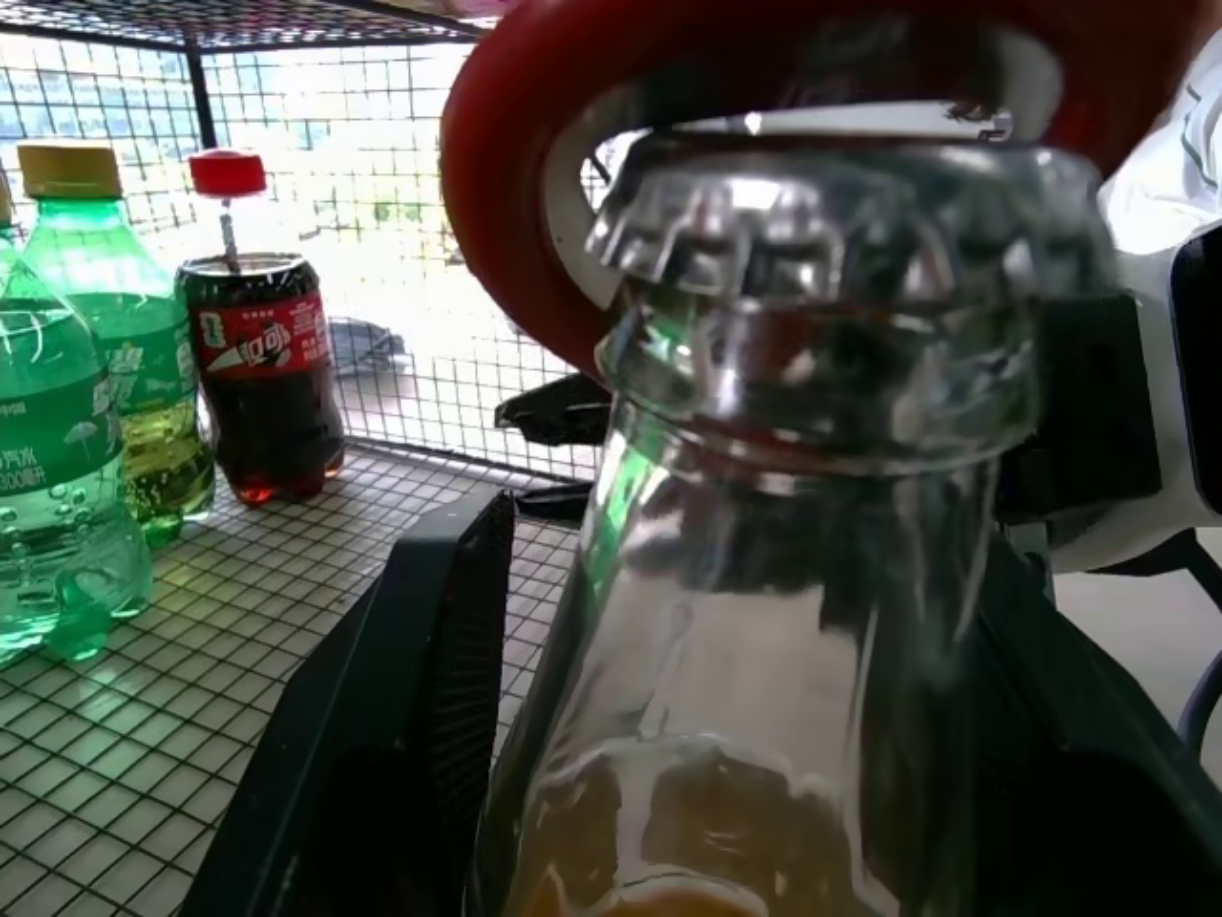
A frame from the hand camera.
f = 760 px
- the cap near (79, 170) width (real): 19 mm
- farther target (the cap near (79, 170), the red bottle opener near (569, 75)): the cap
